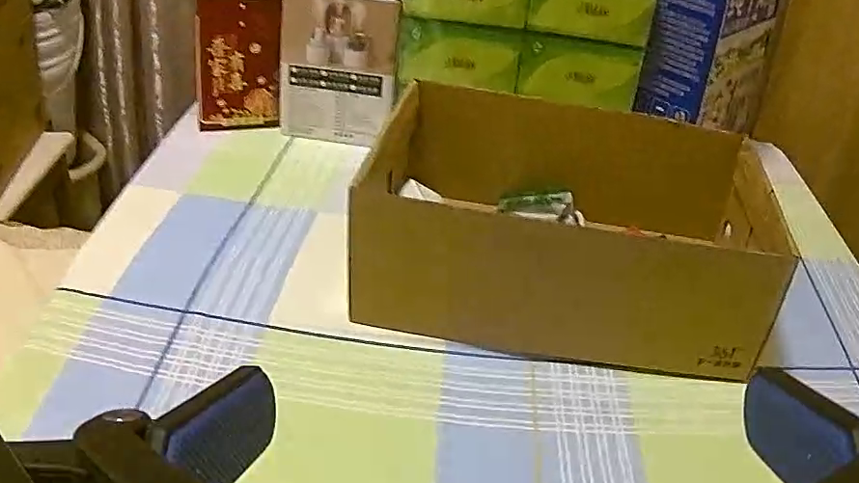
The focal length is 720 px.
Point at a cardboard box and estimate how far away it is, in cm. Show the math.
Position in the image: (678, 270)
Opposite edges: (349, 197), (794, 268)
Size in pixels = sqrt((794 - 349)**2 + (268 - 197)**2) = 451 px
Real size ~ 33.5 cm
Depth = focal length * real size / size in pixels = 720 * 33.5 / 451 = 53.5 cm
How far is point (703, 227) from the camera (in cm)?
74.7
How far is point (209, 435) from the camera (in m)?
0.103
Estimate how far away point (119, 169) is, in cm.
180.3
